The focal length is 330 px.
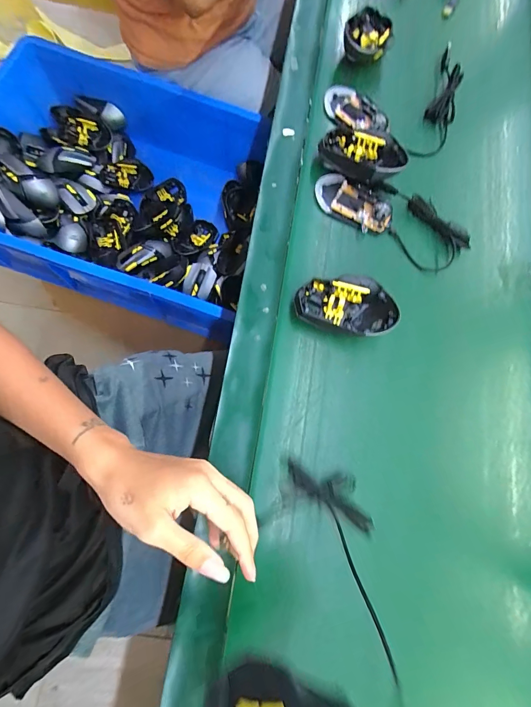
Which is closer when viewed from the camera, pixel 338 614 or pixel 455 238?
pixel 455 238

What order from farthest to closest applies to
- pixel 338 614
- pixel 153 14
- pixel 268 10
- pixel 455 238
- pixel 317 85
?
pixel 268 10 > pixel 153 14 > pixel 338 614 > pixel 317 85 > pixel 455 238

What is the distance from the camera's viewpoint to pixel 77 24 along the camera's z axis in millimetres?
1386

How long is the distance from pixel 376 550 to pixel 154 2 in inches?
42.90

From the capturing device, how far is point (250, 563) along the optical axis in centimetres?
26.1

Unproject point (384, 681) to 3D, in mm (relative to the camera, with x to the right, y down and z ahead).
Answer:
(175, 483, 494)

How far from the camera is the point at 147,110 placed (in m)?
0.75

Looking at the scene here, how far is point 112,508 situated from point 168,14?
2.869 ft

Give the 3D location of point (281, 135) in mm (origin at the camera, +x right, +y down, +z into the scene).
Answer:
(23, -314, 475)

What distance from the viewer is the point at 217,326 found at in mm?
619

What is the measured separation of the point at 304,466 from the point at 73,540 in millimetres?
251

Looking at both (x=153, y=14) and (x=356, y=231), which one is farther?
(x=153, y=14)

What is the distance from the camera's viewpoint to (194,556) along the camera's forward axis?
251mm

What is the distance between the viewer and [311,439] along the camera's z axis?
387 mm

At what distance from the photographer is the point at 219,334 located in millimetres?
640

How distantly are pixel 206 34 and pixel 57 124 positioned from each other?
0.40 m

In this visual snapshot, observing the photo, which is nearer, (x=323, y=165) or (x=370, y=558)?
(x=323, y=165)

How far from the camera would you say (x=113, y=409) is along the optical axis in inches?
16.57

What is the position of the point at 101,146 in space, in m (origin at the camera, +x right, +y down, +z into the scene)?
(-0.384, -0.488, 0.778)

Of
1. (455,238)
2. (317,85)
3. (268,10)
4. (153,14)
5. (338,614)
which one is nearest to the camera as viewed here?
(455,238)

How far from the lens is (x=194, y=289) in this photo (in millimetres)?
663

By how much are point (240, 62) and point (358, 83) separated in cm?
36.6

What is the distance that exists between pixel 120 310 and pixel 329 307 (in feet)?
2.37
